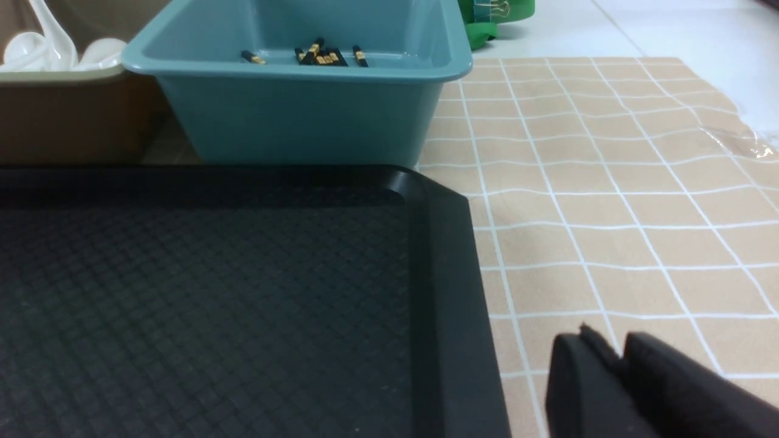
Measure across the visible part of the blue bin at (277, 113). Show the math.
Actual size ≈ 18.0 cm
Edge pixels: (159, 83), (443, 83)
Size in the image = 443 - 159 = 284 px
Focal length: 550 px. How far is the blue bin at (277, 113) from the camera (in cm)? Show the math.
Depth = focal length × actual size / size in the image = 550 × 18.0 / 284 = 34.9 cm
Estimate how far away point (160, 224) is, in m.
0.368
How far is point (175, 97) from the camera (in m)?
0.362
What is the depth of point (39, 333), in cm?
29.4
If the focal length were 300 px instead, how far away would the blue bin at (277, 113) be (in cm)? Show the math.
Depth = focal length × actual size / size in the image = 300 × 18.0 / 284 = 19.0 cm
